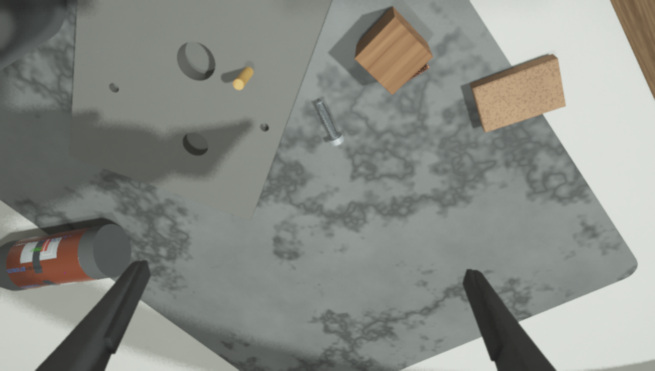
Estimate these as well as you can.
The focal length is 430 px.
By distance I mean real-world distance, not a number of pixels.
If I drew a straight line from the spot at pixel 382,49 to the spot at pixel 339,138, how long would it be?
8 cm.
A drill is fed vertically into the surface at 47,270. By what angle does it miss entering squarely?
15 degrees.
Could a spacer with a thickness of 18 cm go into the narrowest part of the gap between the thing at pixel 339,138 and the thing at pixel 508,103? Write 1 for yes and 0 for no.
0
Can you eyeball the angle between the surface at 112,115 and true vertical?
90 degrees.
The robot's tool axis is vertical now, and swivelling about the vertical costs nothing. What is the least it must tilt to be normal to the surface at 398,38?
0 degrees.
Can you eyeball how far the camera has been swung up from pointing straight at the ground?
33 degrees.
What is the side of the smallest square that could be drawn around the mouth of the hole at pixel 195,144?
2 cm.
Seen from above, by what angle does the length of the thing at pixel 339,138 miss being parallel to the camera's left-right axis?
67 degrees.
